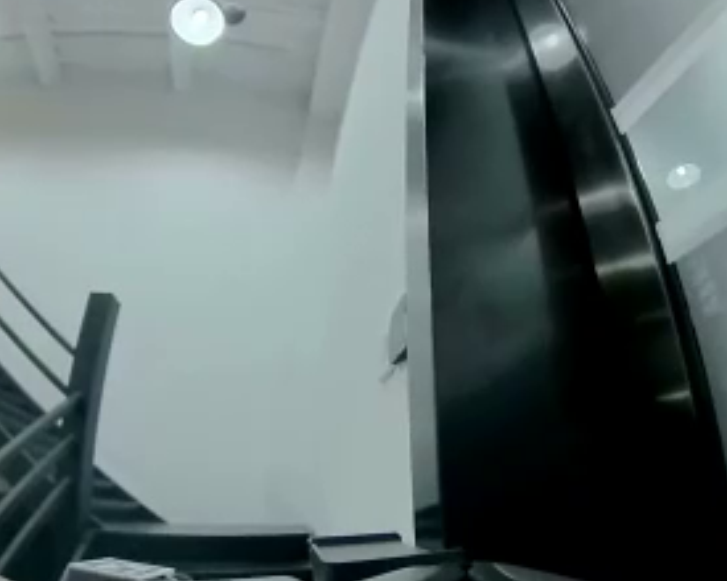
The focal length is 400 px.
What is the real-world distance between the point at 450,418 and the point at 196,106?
5516 mm

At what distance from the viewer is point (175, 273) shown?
3810mm

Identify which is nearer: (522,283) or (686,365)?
(686,365)

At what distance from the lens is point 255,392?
3391 mm

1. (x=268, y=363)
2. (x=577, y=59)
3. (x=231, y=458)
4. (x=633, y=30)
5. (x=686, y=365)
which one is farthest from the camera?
(x=268, y=363)

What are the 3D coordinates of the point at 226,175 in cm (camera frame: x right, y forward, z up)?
(-148.5, 440.5, 124.3)

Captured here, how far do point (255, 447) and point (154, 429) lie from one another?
865mm

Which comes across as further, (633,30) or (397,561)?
(633,30)

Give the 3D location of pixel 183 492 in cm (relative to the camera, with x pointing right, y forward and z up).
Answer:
(-152.3, 295.5, -154.5)

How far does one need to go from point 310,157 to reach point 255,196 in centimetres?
80.3

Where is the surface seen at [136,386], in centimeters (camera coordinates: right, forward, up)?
(-197.6, 329.7, -74.6)

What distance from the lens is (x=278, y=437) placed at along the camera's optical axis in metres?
3.23

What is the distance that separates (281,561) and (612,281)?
218.5cm

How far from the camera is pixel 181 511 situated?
9.455ft

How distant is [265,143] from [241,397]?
2.88 metres

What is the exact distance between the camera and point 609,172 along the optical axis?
0.43 metres

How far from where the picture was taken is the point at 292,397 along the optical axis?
3392 mm

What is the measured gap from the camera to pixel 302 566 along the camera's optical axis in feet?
5.79

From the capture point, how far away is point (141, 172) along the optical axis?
4.29 metres

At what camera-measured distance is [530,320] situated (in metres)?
0.38

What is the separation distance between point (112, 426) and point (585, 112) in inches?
150.23

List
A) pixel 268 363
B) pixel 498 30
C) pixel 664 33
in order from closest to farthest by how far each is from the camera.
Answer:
1. pixel 664 33
2. pixel 498 30
3. pixel 268 363

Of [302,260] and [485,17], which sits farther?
[302,260]
